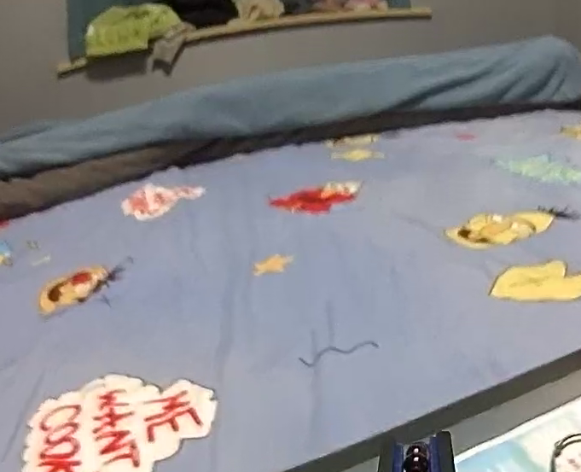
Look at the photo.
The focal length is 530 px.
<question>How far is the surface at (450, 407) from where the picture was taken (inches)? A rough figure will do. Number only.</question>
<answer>9</answer>
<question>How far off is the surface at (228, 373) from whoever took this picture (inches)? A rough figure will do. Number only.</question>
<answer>15</answer>
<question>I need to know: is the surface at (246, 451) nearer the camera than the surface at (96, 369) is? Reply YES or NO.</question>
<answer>YES</answer>
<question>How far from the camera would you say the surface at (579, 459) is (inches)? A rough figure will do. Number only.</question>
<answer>9</answer>
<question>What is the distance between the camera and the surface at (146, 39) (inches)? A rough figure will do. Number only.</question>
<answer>78</answer>
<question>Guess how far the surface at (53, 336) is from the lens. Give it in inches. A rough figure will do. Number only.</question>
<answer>19</answer>
